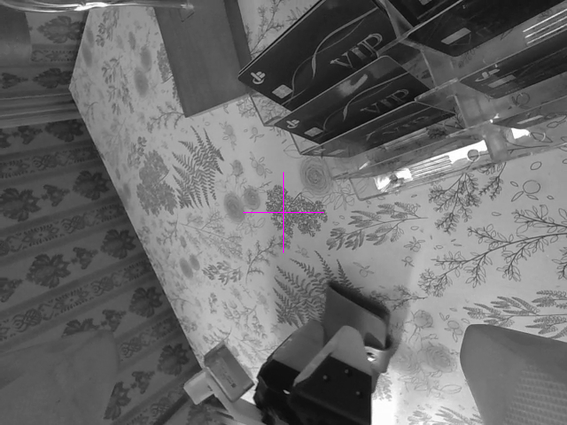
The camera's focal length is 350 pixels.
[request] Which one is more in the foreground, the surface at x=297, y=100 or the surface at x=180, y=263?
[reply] the surface at x=297, y=100
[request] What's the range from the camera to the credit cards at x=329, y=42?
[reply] 17 cm
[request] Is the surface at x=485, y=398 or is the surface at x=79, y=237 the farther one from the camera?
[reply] the surface at x=79, y=237
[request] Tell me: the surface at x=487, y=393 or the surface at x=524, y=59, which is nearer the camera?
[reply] the surface at x=487, y=393
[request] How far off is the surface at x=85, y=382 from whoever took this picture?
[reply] 8 cm
